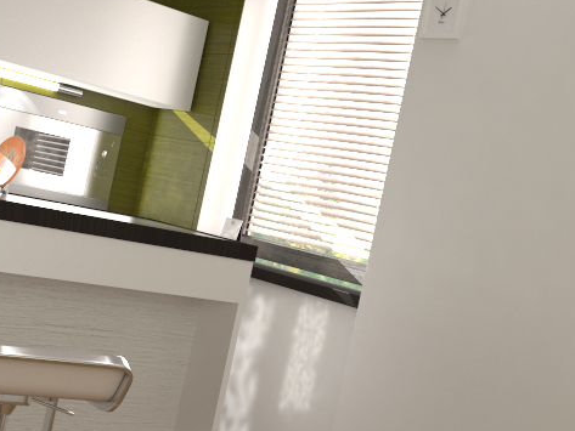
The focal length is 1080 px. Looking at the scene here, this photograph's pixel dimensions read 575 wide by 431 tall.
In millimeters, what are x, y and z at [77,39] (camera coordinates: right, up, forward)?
(-898, 754, 4664)

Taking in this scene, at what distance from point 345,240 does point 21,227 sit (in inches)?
67.8

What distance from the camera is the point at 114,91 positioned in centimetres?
484

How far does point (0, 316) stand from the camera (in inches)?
127

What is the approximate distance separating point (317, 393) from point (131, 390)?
85 centimetres

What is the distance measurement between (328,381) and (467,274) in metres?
0.85

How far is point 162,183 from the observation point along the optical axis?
5.17 meters

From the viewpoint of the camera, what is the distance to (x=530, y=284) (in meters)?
3.30

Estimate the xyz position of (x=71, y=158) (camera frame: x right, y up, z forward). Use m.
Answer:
(-1.01, 0.27, 5.07)

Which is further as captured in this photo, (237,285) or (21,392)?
(237,285)

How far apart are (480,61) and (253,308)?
4.93ft

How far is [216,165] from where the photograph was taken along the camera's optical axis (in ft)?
16.2

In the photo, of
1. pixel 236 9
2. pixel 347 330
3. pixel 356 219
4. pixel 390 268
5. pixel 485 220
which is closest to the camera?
pixel 485 220

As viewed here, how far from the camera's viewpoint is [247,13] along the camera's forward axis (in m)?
4.92

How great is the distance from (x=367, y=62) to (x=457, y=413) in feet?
33.0

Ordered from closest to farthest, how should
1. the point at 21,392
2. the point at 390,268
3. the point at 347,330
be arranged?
1. the point at 21,392
2. the point at 390,268
3. the point at 347,330

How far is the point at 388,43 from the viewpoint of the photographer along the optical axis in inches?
174

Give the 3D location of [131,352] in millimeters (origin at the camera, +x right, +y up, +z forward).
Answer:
(-505, -447, 3532)

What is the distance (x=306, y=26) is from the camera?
4.84m

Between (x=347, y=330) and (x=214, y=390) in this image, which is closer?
(x=214, y=390)

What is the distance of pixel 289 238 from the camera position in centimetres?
469

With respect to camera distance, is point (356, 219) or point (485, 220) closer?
point (485, 220)

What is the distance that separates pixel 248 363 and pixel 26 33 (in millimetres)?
1648
